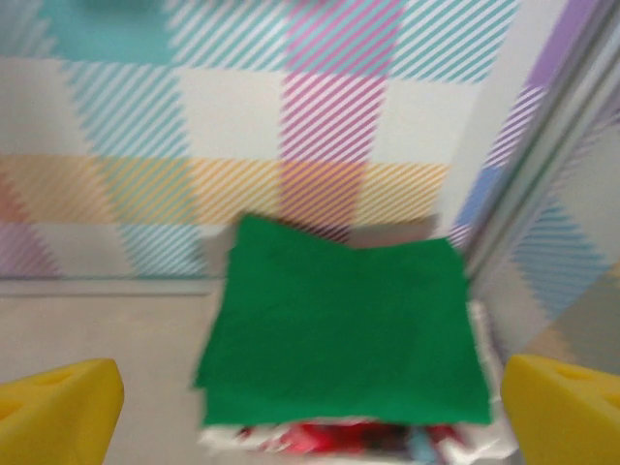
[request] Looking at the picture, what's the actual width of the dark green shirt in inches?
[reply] 9.3 inches
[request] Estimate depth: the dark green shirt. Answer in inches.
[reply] 13.8 inches
